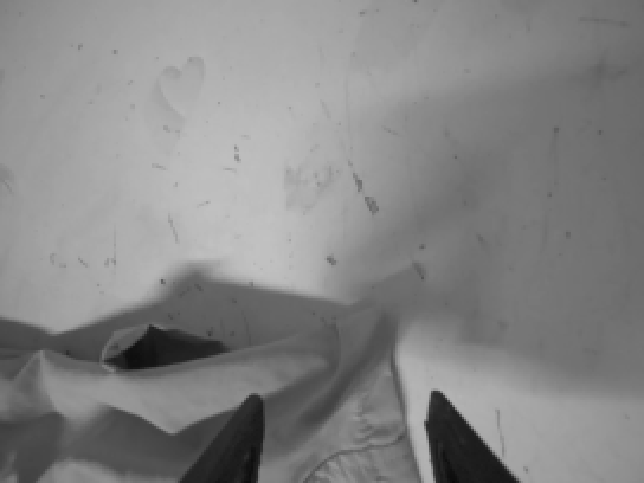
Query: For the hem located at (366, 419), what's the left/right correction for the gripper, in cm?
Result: right by 1.3 cm
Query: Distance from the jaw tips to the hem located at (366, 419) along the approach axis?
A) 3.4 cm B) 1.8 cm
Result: B
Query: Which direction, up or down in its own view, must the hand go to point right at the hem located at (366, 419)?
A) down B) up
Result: A
